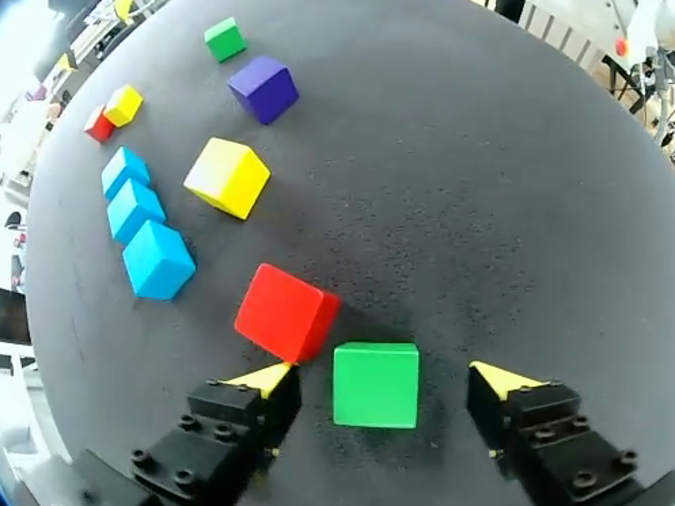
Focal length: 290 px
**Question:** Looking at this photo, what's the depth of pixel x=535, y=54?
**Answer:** Around 14.8 cm

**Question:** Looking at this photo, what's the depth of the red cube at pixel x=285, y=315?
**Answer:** Around 10.6 cm

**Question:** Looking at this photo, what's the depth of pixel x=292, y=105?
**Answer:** Around 17.1 cm

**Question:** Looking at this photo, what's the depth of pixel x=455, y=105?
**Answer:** Around 14.7 cm

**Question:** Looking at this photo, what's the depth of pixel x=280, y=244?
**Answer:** Around 14.6 cm

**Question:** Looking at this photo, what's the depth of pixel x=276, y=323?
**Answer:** Around 10.6 cm

